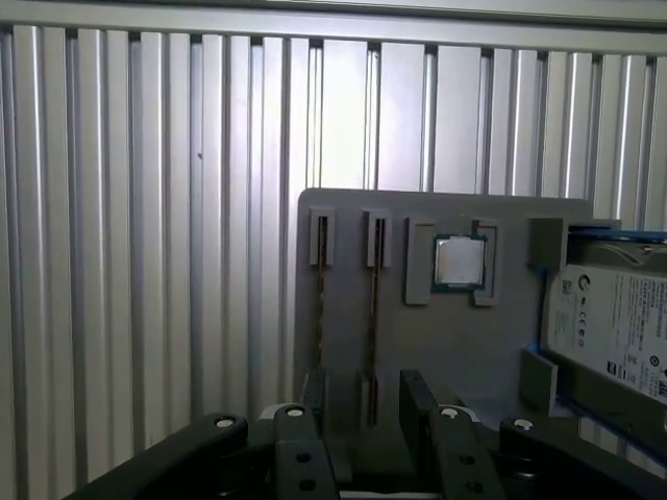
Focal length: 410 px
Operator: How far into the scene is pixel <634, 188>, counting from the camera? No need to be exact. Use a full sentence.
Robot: The distance between the lens and pixel <634, 188> is 0.29 m.
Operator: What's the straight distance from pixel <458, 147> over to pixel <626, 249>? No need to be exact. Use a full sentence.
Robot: The distance separating pixel <458, 147> and pixel <626, 249> is roughly 0.12 m.
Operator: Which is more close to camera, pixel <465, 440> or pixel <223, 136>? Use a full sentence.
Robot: Comparing pixel <465, 440> and pixel <223, 136>, the smaller distance from the camera belongs to pixel <465, 440>.
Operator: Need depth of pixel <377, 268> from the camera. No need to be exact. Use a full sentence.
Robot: The distance between the lens and pixel <377, 268> is 0.27 m.
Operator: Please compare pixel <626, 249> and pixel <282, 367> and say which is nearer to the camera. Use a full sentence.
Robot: In this photo, of pixel <626, 249> and pixel <282, 367>, the one closer to the camera is pixel <626, 249>.
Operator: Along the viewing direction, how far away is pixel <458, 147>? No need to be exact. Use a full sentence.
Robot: Pixel <458, 147> is at a depth of 0.28 m.
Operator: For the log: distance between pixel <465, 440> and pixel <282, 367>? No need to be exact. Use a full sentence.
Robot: Pixel <465, 440> and pixel <282, 367> sit about 0.21 m from each other.
